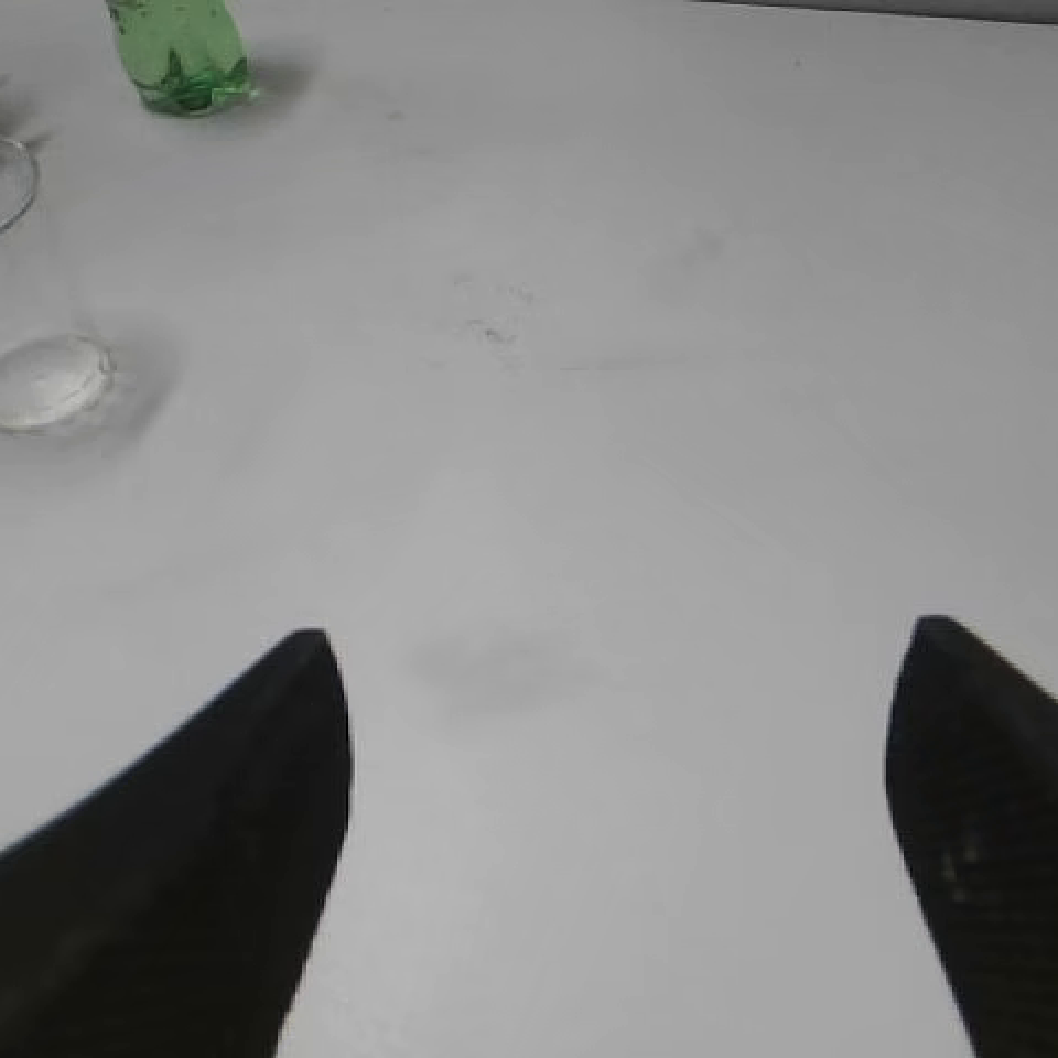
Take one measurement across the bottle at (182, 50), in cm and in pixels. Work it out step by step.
True size ≈ 5.9 cm
Endpoints: (123, 64), (239, 38)
Size in the image = √((239 - 123)² + (64 - 38)²) = 119 px
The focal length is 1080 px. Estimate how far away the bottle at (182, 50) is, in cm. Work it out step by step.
Depth = focal length · true size / size in the image = 1080 · 5.9 / 119 = 53.5 cm
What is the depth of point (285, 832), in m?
0.098
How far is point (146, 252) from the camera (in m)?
0.500
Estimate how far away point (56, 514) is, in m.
0.403
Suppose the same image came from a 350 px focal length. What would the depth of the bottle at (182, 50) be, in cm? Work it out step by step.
Depth = focal length · true size / size in the image = 350 · 5.9 / 119 = 17.4 cm
